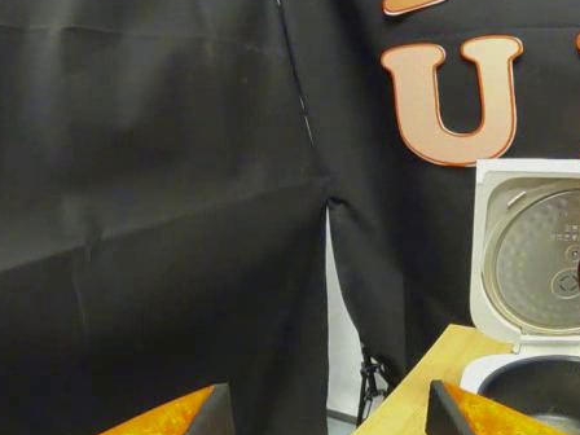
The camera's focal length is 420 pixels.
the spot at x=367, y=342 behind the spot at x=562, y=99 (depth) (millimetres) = 545
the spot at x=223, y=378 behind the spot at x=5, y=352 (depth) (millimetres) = 402
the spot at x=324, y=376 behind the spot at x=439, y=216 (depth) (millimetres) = 302
